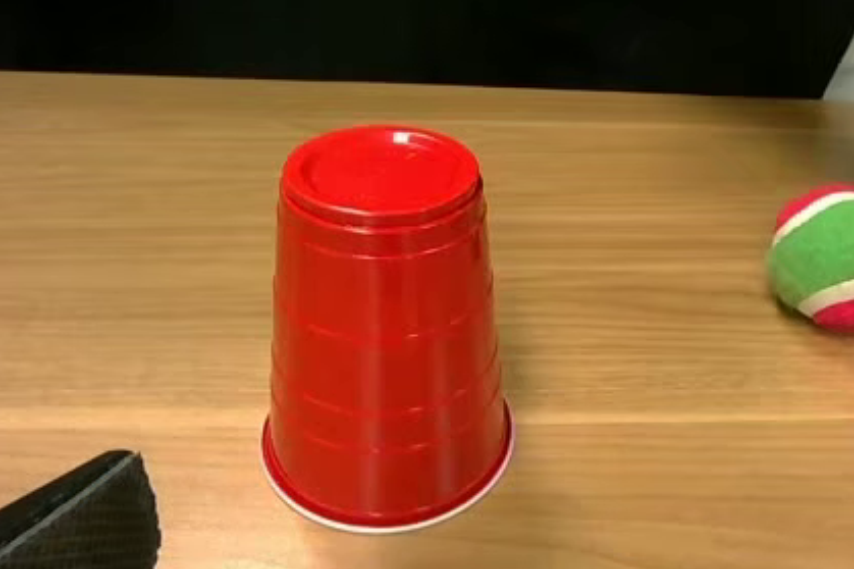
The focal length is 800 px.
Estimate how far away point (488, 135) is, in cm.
54.0
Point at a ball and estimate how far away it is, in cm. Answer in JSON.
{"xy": [842, 257], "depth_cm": 35.0}
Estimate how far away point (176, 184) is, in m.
0.46
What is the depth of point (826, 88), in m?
0.68
